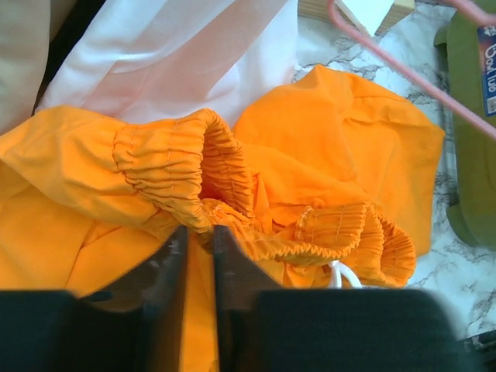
### Should an alarm that triggers when the white drawstring at (x=338, y=269) is left of the gripper in the camera view stay silent?
a: no
b: yes
b

### If you kept only the pixel columns with index above width / 2, would the part of the white fabric at (x=139, y=81) still be visible?
a: yes
b: no
b

